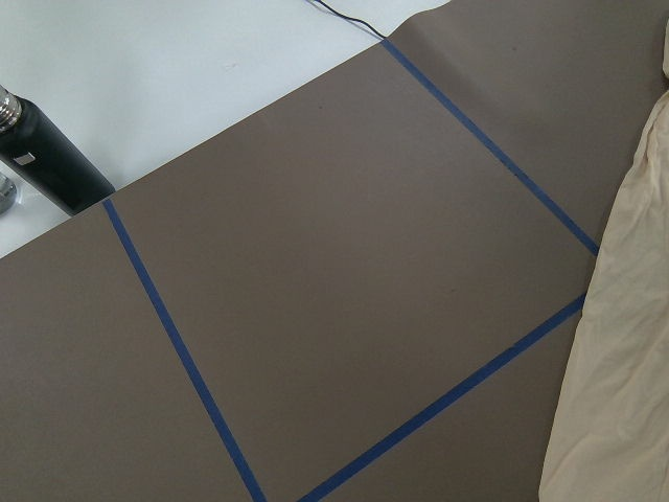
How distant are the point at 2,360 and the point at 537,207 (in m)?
0.586

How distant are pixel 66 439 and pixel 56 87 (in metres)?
0.595

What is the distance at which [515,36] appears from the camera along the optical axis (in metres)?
0.617

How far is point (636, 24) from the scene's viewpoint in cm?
60.6

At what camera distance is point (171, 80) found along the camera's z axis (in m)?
0.780

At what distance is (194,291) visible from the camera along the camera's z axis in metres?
0.517

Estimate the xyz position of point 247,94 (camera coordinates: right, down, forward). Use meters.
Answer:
(-0.136, -0.246, 0.752)

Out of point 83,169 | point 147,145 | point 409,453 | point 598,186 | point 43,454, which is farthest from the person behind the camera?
point 147,145

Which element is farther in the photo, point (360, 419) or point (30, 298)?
point (30, 298)

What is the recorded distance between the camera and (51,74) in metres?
0.809

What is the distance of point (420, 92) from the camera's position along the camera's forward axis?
59.5 centimetres

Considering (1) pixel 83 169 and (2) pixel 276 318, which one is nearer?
(2) pixel 276 318

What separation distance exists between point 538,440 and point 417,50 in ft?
1.547

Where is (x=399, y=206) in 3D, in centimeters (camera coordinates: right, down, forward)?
(7.1, -5.2, 53.5)

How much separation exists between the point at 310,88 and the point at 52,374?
0.437 metres

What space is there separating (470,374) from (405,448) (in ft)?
0.298

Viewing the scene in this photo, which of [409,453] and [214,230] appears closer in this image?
[409,453]

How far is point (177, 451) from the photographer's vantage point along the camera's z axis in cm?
45.3

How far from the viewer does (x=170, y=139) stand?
73.1 cm

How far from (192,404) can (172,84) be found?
531mm

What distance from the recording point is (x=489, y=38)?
0.620 meters

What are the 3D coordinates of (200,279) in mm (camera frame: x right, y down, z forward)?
(-145, 28, 522)

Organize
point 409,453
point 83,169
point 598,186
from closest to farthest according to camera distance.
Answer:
1. point 409,453
2. point 598,186
3. point 83,169
